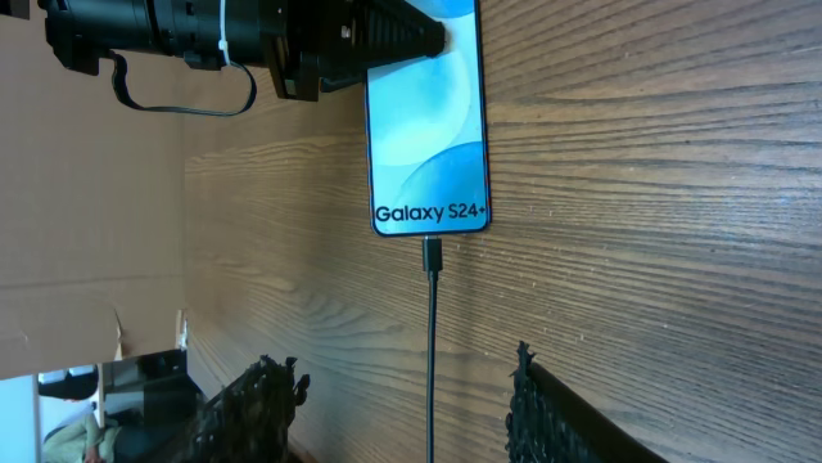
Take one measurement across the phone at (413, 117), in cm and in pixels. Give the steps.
Real size ~ 7.3 cm
Edge pixels: (367, 120), (483, 114)
Apparent size = sqrt((483 - 367)**2 + (120 - 114)**2) = 116 px
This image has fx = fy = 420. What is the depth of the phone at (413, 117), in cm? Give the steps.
Distance from the camera = focal length * real size / apparent size = 420 * 7.3 / 116 = 26.4 cm
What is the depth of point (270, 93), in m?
0.505
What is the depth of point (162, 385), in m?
2.852
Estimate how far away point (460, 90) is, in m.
0.264
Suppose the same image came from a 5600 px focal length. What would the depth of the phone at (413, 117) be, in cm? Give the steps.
Distance from the camera = focal length * real size / apparent size = 5600 * 7.3 / 116 = 352.4 cm
